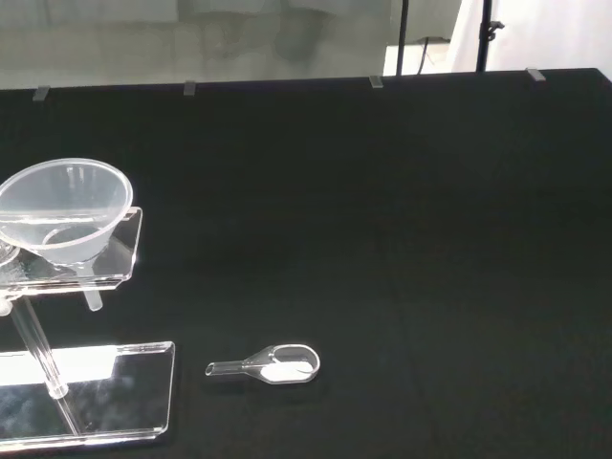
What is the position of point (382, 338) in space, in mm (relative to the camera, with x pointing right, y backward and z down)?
(74, -588, 109)

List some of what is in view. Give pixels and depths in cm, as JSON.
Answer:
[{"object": "small scoop", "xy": [273, 363], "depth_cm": 55.2}, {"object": "funnel", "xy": [66, 211], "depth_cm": 42.4}]

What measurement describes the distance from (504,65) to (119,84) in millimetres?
913

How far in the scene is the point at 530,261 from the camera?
677 mm

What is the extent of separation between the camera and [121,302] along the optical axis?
615 mm

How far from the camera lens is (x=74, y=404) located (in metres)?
0.524

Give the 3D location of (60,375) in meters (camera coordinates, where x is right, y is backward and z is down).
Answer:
(-0.217, -0.516, 0.127)

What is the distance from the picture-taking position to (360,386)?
0.545 metres

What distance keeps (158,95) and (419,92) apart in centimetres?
42.5

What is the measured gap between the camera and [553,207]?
753mm

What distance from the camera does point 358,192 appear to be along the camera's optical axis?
2.509 ft

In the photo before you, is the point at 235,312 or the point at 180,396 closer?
the point at 180,396

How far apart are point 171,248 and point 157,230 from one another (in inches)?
1.46

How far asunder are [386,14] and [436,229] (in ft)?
1.525

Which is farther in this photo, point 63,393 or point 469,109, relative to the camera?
point 469,109

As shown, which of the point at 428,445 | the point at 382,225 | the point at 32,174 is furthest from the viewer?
the point at 382,225

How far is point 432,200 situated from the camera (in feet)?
2.483

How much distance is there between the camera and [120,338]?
22.83 inches
